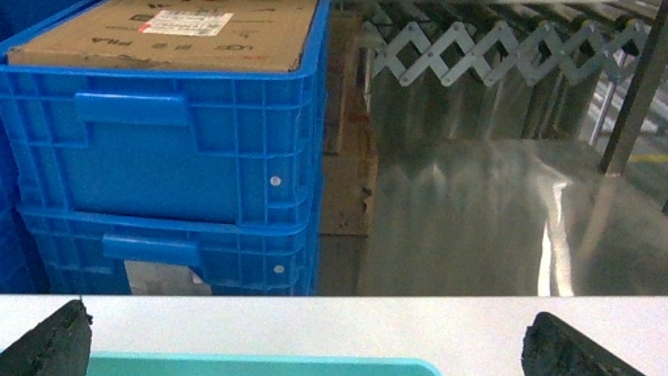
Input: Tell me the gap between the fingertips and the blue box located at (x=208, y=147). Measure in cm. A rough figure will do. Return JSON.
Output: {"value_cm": 40}
